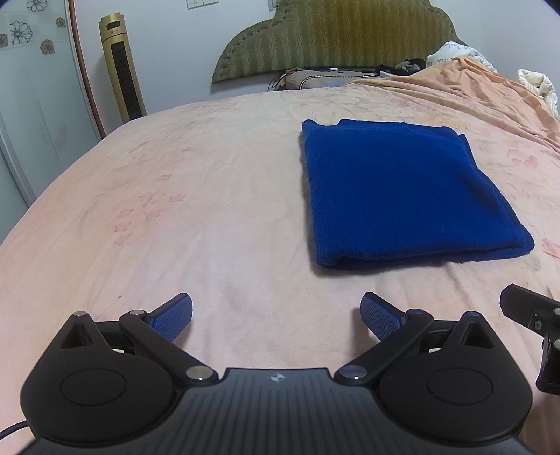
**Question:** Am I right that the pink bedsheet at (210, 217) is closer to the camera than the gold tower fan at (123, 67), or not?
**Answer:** yes

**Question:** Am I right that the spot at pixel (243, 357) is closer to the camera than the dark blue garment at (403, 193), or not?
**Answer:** yes

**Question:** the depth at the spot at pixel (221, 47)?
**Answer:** 115.1 cm

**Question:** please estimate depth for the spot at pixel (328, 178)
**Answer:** 23.3 cm

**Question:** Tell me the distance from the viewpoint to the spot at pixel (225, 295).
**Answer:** 17.7 cm

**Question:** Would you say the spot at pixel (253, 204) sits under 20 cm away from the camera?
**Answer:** no

